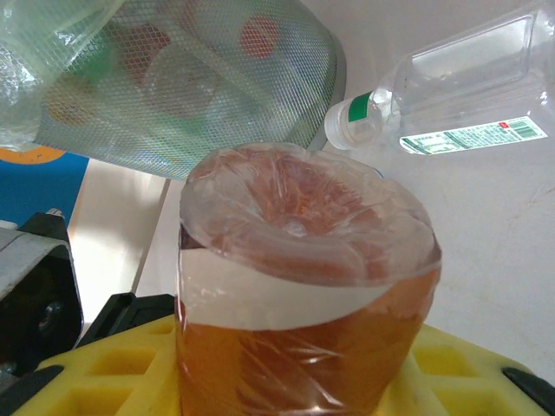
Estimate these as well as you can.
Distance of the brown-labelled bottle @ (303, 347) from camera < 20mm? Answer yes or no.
no
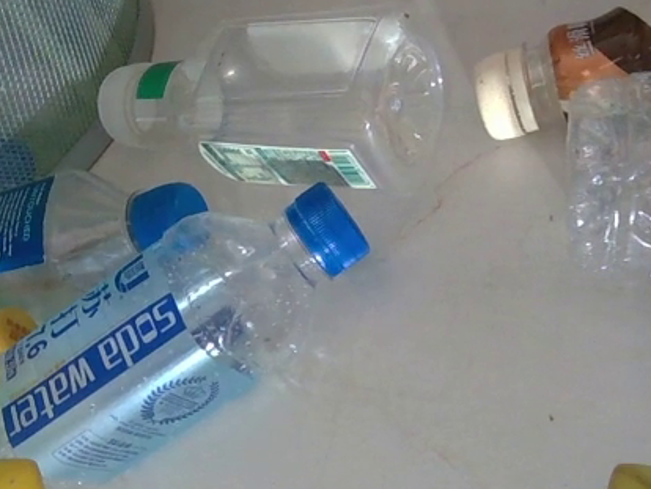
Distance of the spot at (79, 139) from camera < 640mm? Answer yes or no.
yes
